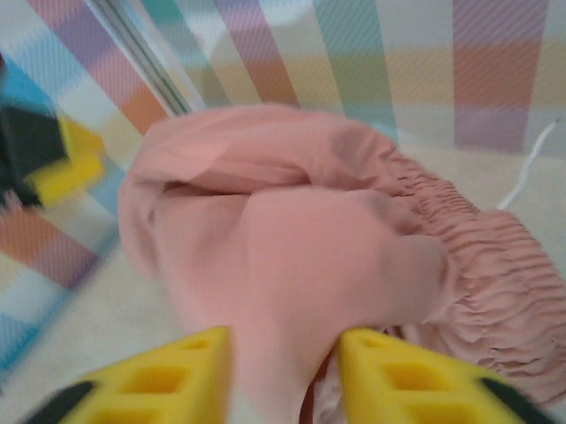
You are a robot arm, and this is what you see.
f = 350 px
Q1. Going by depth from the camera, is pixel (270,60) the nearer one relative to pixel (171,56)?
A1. Yes

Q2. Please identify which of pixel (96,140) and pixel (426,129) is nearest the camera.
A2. Pixel (96,140)

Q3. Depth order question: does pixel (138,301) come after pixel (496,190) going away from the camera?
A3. Yes

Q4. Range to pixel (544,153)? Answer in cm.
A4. Around 46.5 cm

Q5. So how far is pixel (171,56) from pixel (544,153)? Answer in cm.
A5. Around 67.6 cm

